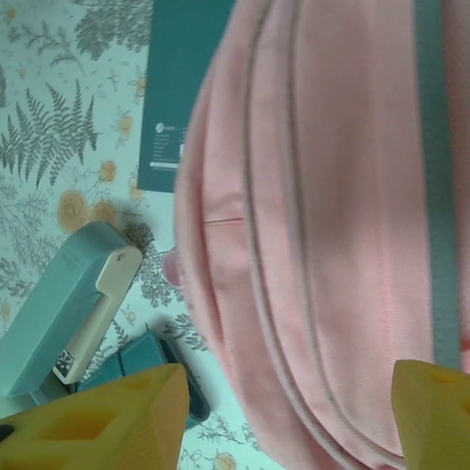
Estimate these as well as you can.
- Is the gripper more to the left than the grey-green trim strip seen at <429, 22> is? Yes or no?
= Yes
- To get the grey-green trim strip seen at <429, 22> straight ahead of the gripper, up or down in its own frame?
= up
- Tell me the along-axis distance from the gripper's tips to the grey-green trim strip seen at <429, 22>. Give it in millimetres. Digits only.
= 92
